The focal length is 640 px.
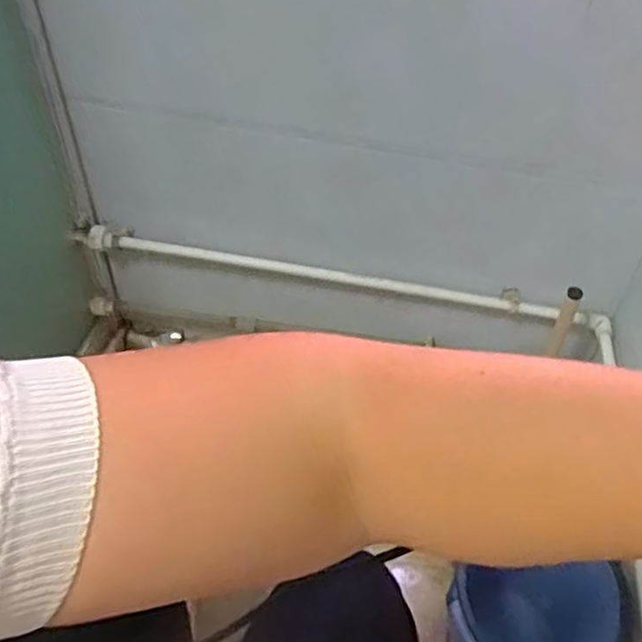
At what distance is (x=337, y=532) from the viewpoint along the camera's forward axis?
246mm

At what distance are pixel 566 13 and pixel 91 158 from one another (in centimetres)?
73.6

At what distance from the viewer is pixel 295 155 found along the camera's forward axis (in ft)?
3.34

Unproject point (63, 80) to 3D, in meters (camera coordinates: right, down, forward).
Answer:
(-0.364, -0.347, 0.906)

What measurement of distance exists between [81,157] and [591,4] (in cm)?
77.6

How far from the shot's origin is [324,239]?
1.11 meters

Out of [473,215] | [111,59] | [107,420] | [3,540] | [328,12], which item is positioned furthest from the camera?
[473,215]

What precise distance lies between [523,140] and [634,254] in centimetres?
25.3

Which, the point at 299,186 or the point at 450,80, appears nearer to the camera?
the point at 450,80

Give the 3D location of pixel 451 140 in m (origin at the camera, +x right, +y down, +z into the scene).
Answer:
(0.203, -0.282, 0.948)

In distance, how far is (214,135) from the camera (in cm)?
99.7

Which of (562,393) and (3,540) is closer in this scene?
(3,540)

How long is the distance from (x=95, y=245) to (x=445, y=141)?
0.61 m

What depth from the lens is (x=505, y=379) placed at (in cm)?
22.9

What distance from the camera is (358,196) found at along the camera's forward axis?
1.06 metres

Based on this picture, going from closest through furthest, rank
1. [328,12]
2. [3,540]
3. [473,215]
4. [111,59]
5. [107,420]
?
1. [3,540]
2. [107,420]
3. [328,12]
4. [111,59]
5. [473,215]

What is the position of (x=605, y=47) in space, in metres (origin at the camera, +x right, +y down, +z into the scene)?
(0.367, -0.353, 0.758)

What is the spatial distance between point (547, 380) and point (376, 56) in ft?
2.45

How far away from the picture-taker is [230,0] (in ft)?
2.63

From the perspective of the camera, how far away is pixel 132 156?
3.367 feet

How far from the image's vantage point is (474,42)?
80.5 centimetres

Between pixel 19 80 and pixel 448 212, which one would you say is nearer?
pixel 19 80

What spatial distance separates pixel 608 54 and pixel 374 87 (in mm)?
326
